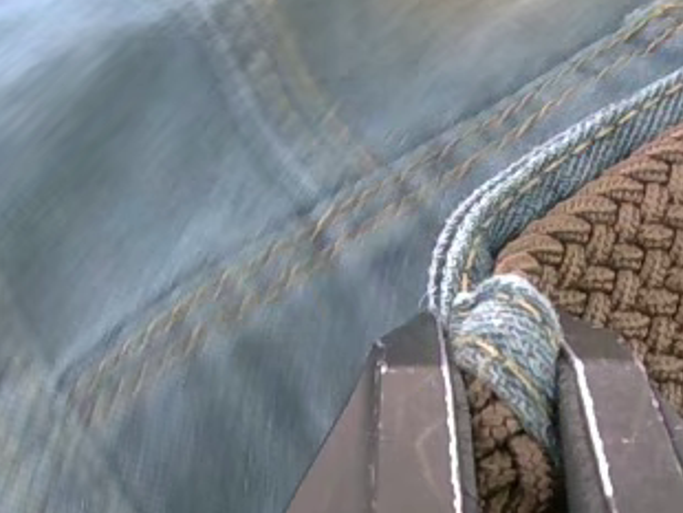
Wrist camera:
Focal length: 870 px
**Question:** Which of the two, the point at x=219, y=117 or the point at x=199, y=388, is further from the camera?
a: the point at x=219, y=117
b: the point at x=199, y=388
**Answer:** a

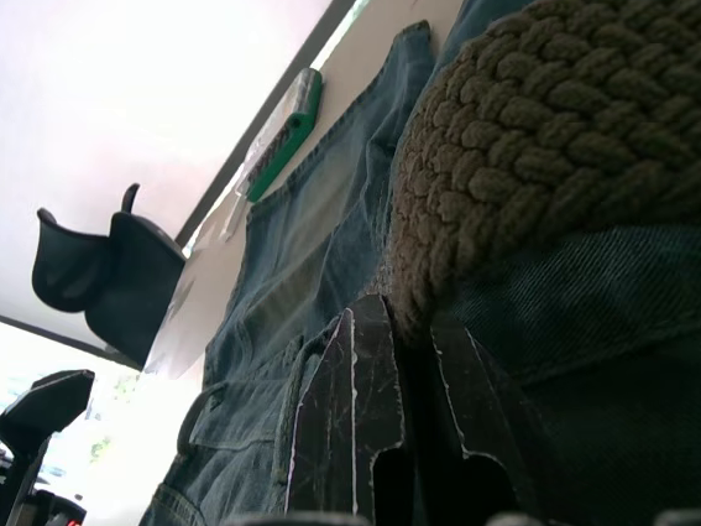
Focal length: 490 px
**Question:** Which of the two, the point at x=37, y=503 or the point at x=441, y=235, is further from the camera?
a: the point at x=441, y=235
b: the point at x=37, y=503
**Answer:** b

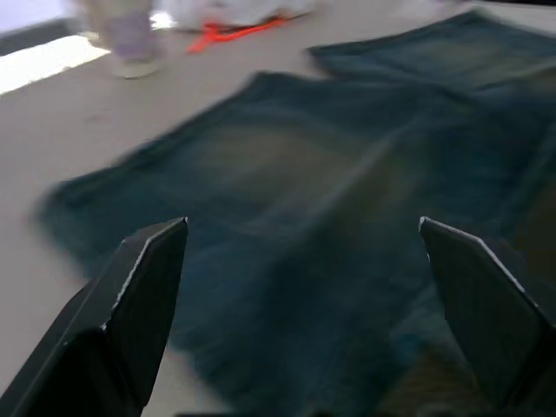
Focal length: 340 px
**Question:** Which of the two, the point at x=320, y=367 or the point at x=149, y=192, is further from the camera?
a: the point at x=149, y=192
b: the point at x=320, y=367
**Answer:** a

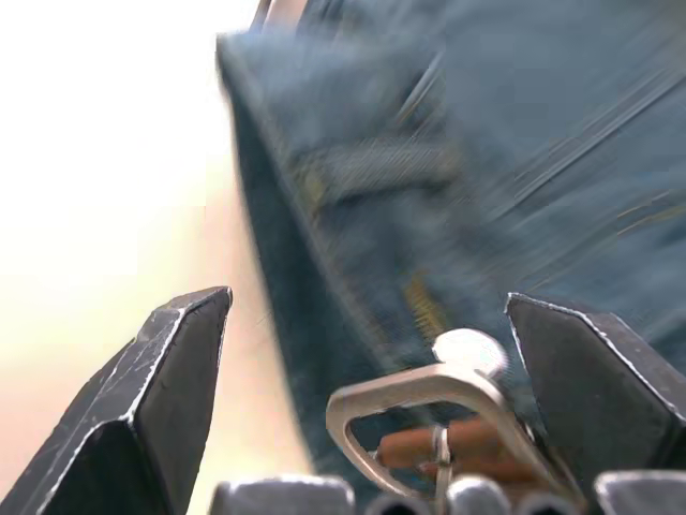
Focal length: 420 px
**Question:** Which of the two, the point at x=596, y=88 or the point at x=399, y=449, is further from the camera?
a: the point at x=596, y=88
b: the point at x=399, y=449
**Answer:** a

